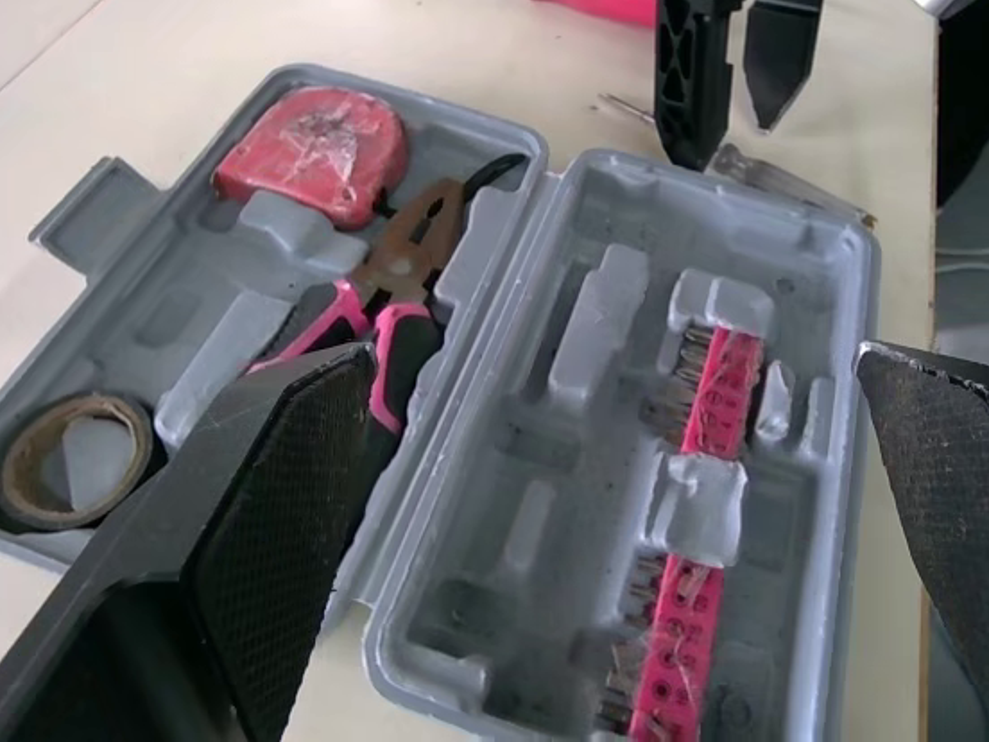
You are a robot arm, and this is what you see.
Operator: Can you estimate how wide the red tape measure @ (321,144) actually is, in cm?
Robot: 6.1 cm
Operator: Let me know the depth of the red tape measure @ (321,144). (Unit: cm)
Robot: 26.5 cm
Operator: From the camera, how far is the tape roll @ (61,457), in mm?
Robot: 208 mm
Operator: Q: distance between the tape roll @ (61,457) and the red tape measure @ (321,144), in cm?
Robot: 13.5 cm
